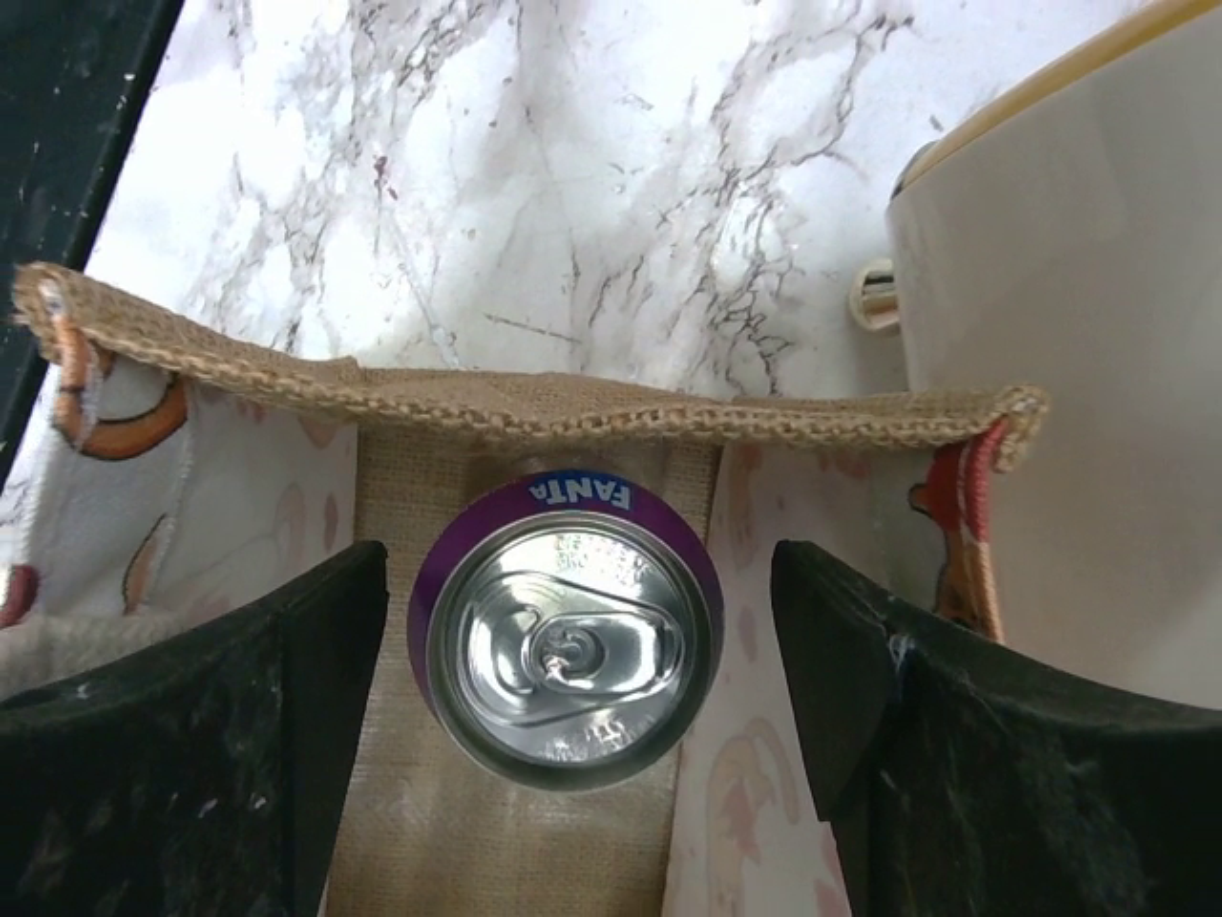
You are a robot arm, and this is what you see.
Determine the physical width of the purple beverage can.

Best guess: 5.9 centimeters.

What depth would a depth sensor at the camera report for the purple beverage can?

Looks like 13.7 centimeters.

